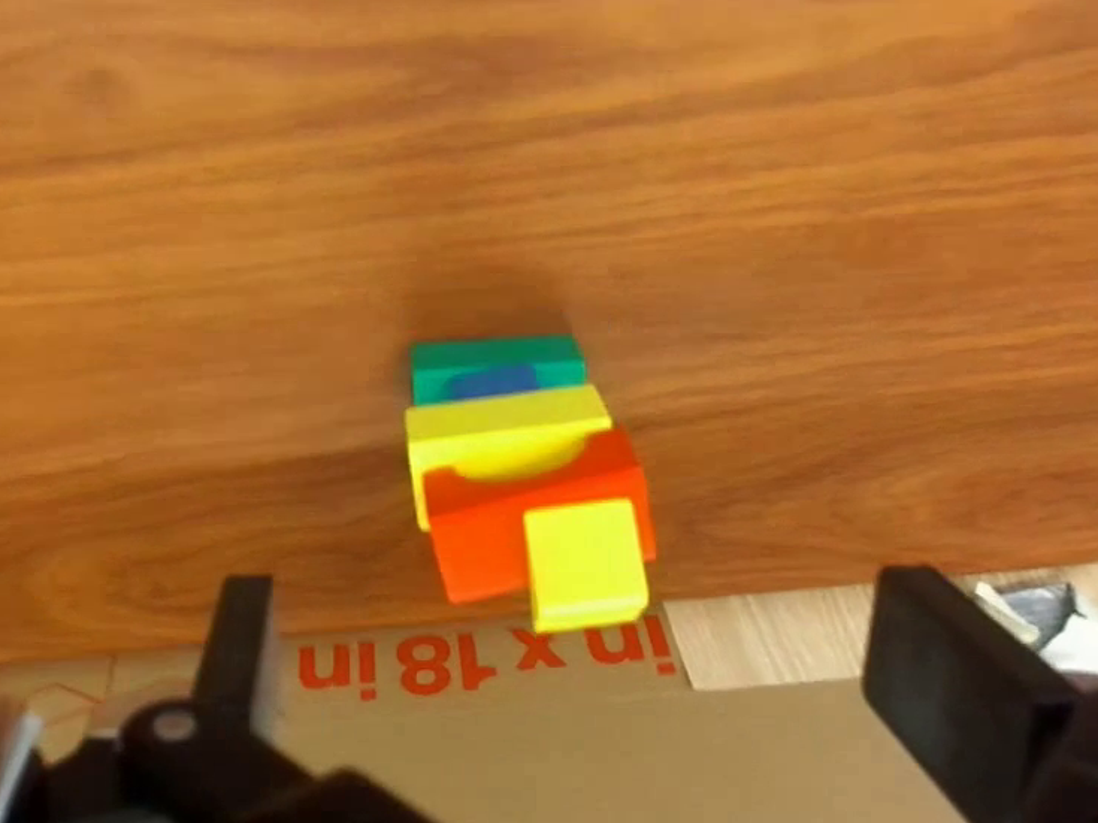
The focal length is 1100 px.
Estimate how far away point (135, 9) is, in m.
0.353
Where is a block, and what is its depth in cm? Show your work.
Location: (581, 535)
Opposite edges: (576, 503), (593, 626)
Apparent span = √((593 − 576)² + (626 − 503)²) = 124 px
Physical span ≈ 3.5 cm
Depth = focal length × physical span / apparent span = 1100 × 3.5 / 124 = 31.0 cm
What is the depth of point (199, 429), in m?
0.419
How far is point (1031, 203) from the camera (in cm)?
37.9
